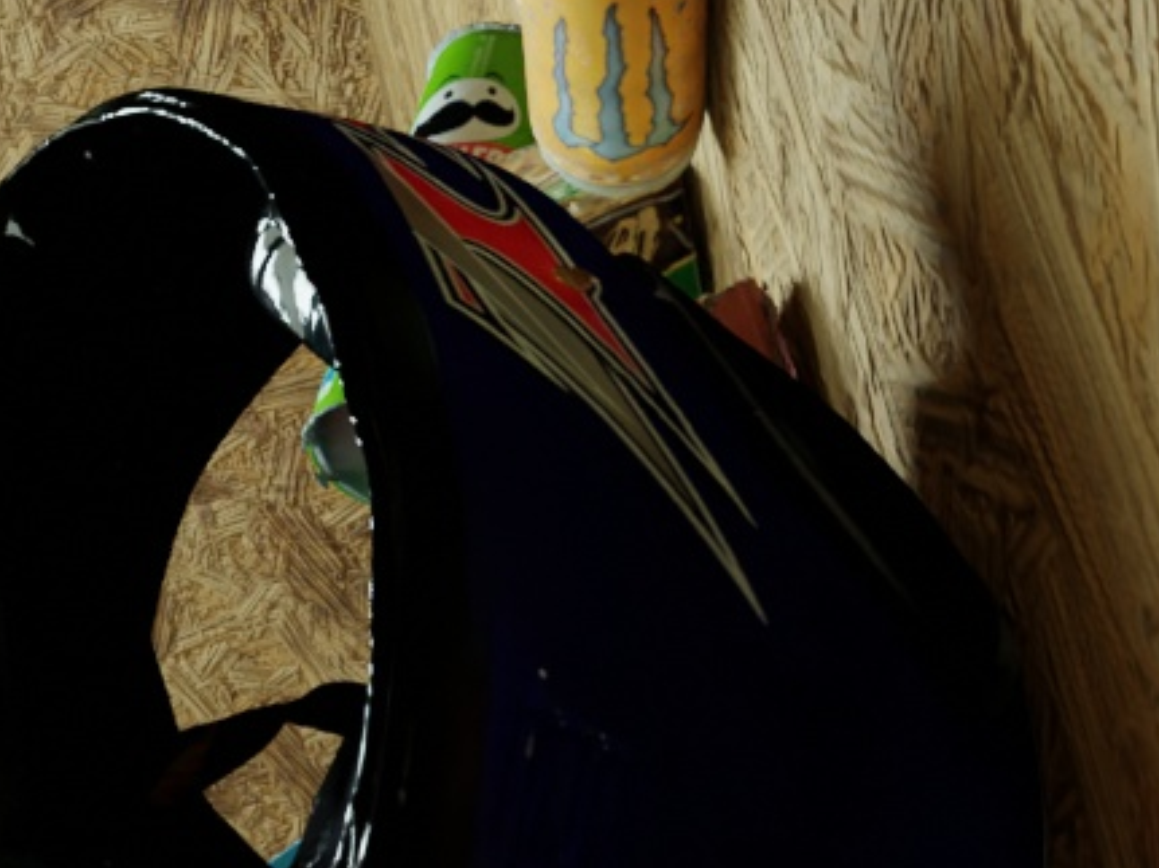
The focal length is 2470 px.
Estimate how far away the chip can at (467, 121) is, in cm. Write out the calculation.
Edge pixels: (507, 23), (343, 495)
Physical size parallel to the image plane ≈ 21.0 cm
Apparent size = √((507 - 343)² + (495 - 23)²) = 500 px
Distance = focal length × physical size / apparent size = 2470 × 21.0 / 500 = 103.7 cm
